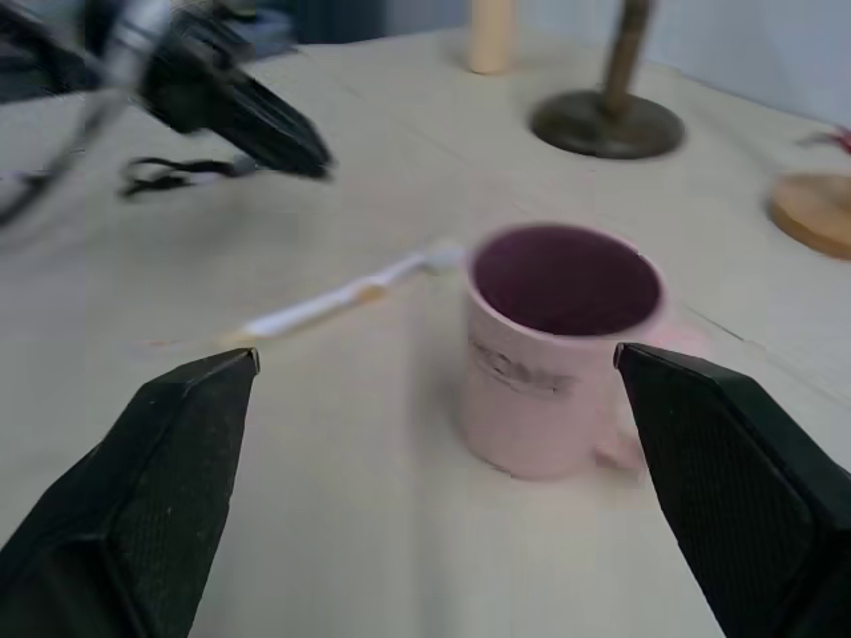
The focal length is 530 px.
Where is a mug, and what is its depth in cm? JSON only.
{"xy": [548, 351], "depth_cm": 18.4}
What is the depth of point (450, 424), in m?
0.27
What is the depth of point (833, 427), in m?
0.27
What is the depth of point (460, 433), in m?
0.27
